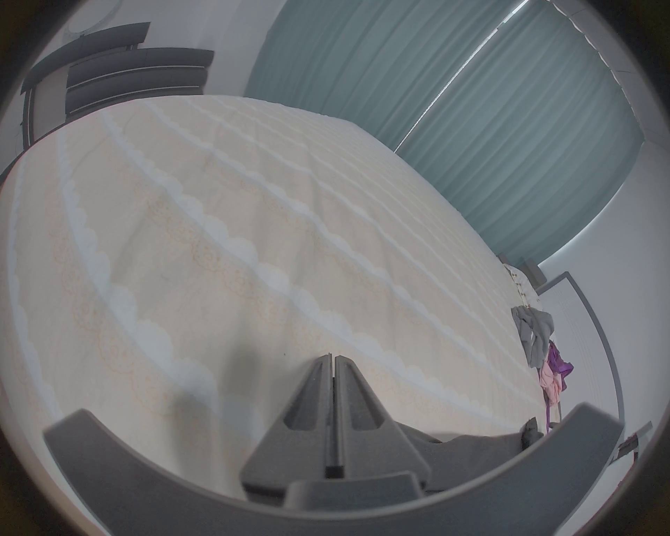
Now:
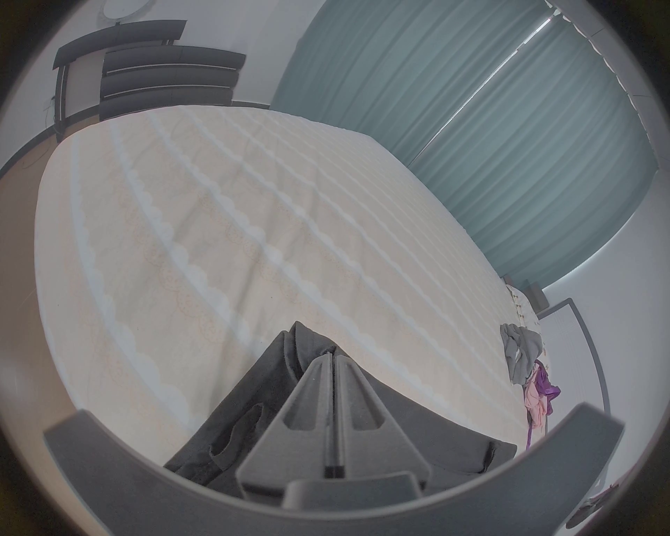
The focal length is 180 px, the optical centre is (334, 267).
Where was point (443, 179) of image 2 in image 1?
[431, 163]
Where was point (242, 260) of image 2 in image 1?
[224, 299]
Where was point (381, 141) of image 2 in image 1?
[364, 128]
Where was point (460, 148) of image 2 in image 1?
[445, 129]
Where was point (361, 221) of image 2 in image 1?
[373, 213]
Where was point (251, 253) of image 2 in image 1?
[237, 284]
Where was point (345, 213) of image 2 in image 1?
[354, 205]
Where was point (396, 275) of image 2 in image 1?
[423, 277]
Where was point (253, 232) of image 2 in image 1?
[236, 247]
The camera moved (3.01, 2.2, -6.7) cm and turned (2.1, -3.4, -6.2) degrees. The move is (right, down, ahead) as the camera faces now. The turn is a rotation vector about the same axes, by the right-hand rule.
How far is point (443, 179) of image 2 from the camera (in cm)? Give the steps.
Same point in image 1: (431, 163)
Lens distortion: too large to triangulate
Depth by eye ~ 121.1 cm
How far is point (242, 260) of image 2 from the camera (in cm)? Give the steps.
Same point in image 1: (224, 299)
Lens distortion: too large to triangulate
Depth by eye ~ 16.5 cm
